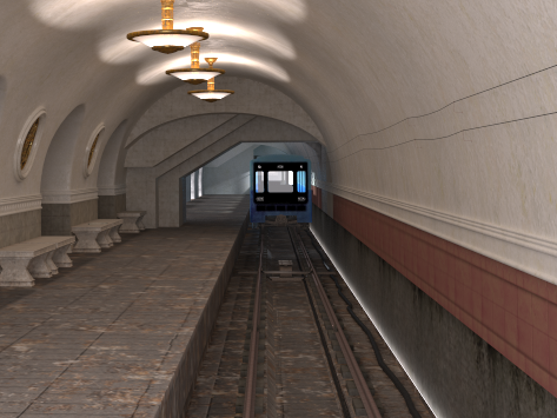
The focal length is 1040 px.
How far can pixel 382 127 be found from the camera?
13956 millimetres

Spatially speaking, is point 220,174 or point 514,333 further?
point 220,174

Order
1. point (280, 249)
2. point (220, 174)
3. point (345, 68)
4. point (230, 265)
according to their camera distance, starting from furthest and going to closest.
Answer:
point (220, 174)
point (280, 249)
point (230, 265)
point (345, 68)

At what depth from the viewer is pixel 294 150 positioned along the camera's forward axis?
53129 millimetres

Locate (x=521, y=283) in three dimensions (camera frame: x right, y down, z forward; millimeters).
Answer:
(1607, 484, 7314)

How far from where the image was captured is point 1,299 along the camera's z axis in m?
13.1

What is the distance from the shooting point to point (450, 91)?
853cm

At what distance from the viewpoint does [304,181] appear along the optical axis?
122 feet

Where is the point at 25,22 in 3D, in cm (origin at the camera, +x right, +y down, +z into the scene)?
(-299, -220, 1205)

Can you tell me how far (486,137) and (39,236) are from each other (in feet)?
37.2

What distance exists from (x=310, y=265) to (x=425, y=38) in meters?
19.4

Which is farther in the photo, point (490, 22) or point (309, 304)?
point (309, 304)

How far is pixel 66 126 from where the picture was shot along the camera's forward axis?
65.4ft

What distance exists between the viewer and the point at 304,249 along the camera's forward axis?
3194cm

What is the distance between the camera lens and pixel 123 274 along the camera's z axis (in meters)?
16.3

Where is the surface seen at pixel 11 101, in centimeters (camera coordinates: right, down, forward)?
(-369, -147, 1411)

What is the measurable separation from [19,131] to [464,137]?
8.59 m

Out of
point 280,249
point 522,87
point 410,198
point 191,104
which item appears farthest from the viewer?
point 280,249

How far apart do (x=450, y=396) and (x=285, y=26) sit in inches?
236

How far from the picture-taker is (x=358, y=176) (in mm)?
19498

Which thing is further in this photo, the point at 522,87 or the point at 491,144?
the point at 491,144

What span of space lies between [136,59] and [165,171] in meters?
9.63

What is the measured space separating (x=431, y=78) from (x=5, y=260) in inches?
306
